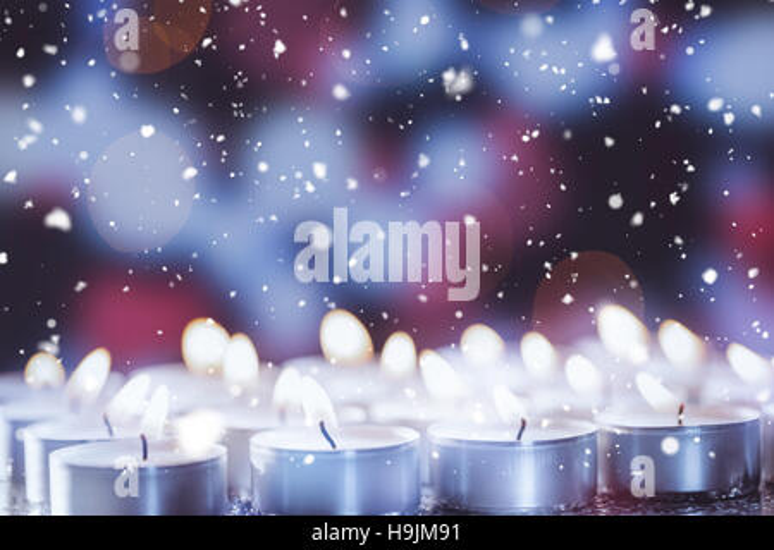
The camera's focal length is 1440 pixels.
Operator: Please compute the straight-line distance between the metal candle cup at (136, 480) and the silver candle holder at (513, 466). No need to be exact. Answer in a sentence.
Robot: The distance of the metal candle cup at (136, 480) from the silver candle holder at (513, 466) is about 9 centimeters.
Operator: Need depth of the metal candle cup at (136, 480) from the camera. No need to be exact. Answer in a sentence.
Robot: The metal candle cup at (136, 480) has a depth from the camera of 31 centimeters.
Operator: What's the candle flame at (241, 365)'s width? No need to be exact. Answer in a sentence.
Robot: The width across the candle flame at (241, 365) works out to 1 centimeter.
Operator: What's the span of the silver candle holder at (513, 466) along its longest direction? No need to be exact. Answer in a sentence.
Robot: The estimated length of the silver candle holder at (513, 466) is 4 centimeters.
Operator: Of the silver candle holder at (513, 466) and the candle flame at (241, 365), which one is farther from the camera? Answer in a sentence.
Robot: Between the silver candle holder at (513, 466) and the candle flame at (241, 365), the one that lies farther from the camera is the candle flame.
